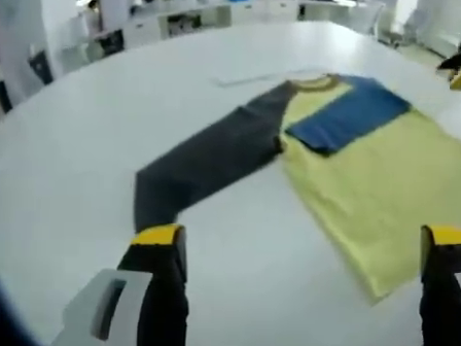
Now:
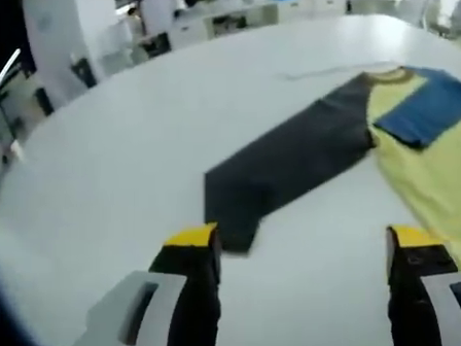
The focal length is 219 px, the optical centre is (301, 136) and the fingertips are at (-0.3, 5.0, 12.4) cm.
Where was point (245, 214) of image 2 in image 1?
[169, 212]
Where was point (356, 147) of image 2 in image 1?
[264, 152]
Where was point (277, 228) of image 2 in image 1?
[191, 223]
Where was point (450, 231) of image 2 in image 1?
[348, 233]
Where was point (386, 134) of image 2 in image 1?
[295, 140]
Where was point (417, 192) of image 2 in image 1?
[319, 195]
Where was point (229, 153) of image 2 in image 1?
[160, 153]
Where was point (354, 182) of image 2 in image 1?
[260, 184]
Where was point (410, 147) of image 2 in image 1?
[316, 153]
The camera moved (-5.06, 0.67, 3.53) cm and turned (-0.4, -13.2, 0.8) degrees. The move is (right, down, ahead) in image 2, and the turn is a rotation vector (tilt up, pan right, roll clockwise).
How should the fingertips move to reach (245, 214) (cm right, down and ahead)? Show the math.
In image 1: (169, 212)
Lens distortion: too large to triangulate
Estimated depth ≈ 21.9 cm
Right of the camera ≈ -6.0 cm
Down from the camera ≈ 8.3 cm
Offset = (right, down, depth) - fingertips = (-6.0, 8.3, 21.9) - (-0.3, 5.0, 12.4) = (-5.7, 3.3, 9.5) cm
Between the fingers? no
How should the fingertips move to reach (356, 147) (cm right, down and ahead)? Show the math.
In image 1: (264, 152)
Lens distortion: small
Corrected for the turn = (264, 152) rotated by (0.4, 13.2, -0.8) degrees = (315, 150)
Disparity in x = 315 - 356 = -41 px
Pixels from centre = 315 - 301 = 14 px
Depth = (focal length · move right - pixels from centre · move ahead) / disparity = (219 · (-5.06) - 14 · 3.53) / (-41) = (-1108.14 - 49.42) / (-41) = -1157.56 / (-41) = 28.2 cm
Right of the camera ≈ 7.3 cm
Down from the camera ≈ 1.5 cm
Offset = (right, down, depth) - fingertips = (7.3, 1.5, 28.2) - (-0.3, 5.0, 12.4) = (7.6, -3.5, 15.8) cm
Between the fingers? no
